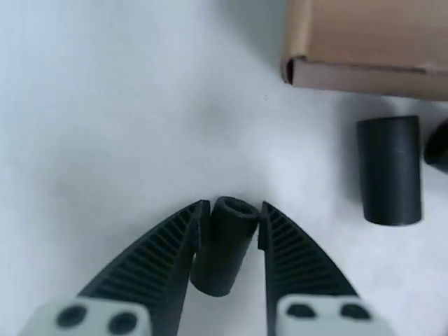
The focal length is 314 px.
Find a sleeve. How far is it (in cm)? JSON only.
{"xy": [222, 249], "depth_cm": 12.8}
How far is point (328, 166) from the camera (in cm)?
12.3
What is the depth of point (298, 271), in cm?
9.3
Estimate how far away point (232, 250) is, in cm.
12.8
